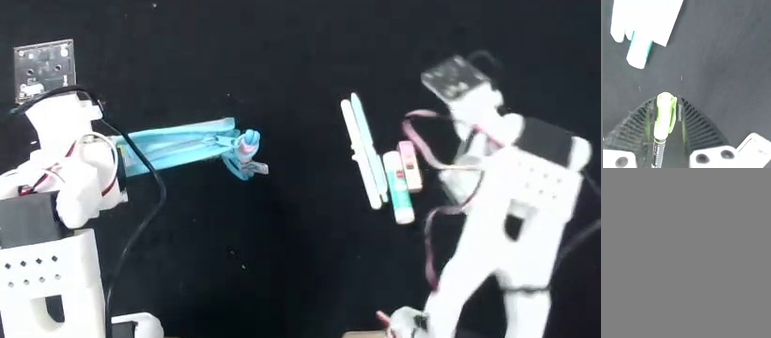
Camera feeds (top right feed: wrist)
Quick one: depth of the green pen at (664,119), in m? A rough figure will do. 0.13 metres
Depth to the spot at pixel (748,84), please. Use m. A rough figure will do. 0.25 metres
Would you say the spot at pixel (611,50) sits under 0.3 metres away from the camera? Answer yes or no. yes
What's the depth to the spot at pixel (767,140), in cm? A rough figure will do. 30 centimetres
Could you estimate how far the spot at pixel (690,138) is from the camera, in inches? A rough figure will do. 4 inches
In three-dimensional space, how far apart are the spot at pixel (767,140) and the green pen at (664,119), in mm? 253 millimetres
